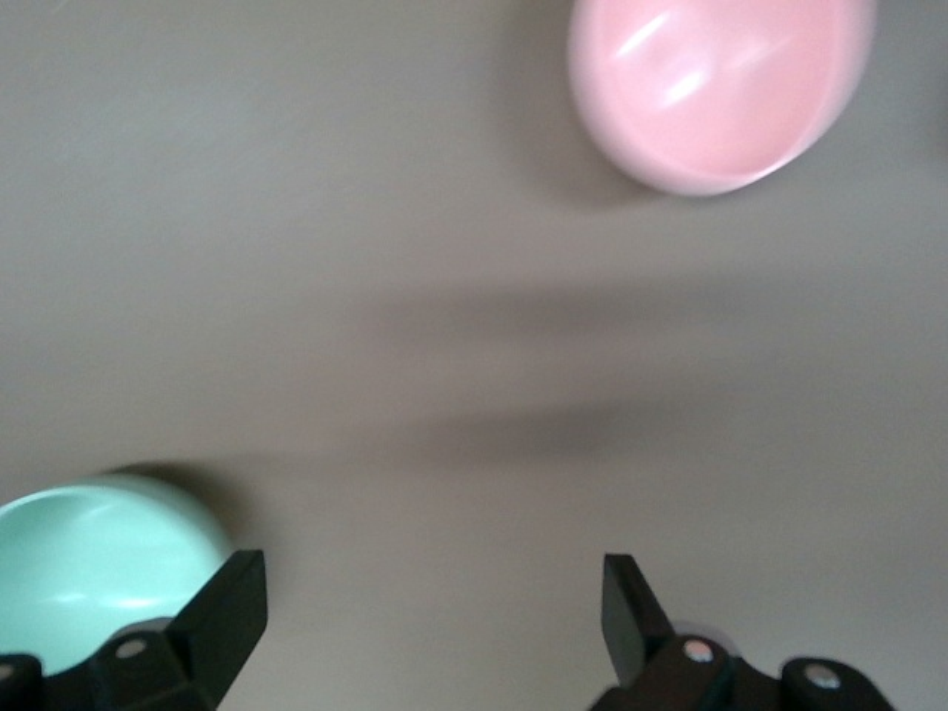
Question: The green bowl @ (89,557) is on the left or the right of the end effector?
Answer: left

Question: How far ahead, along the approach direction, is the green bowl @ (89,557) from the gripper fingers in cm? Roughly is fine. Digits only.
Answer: 17

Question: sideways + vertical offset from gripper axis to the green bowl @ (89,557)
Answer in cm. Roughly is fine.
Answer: left: 22 and down: 8

